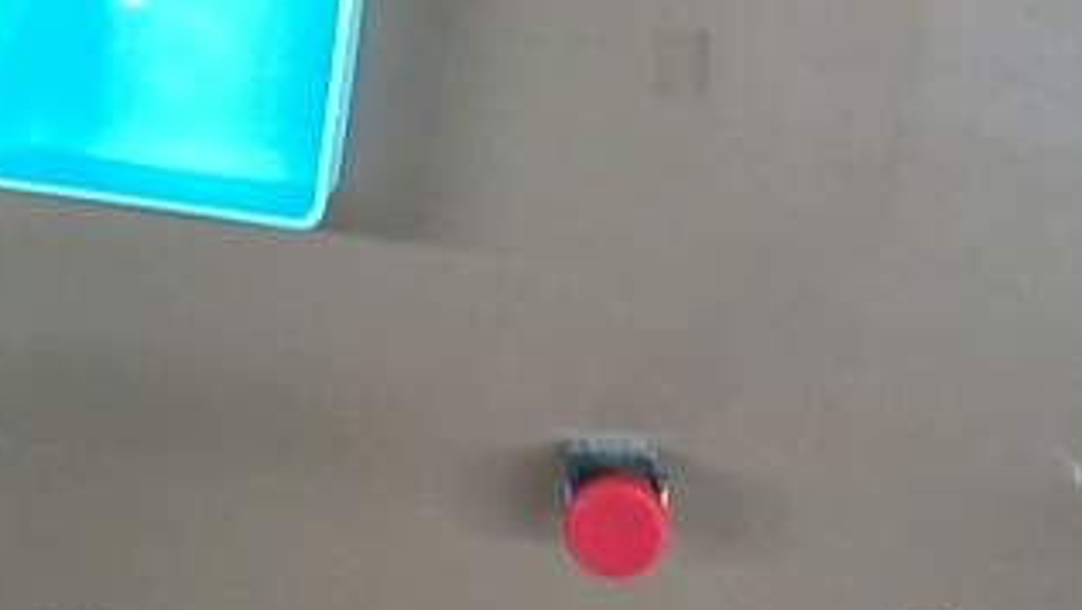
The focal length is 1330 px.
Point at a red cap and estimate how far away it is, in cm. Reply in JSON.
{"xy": [621, 515], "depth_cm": 49.2}
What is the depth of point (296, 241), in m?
0.557
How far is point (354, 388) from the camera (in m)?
0.560
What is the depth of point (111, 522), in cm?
55.8
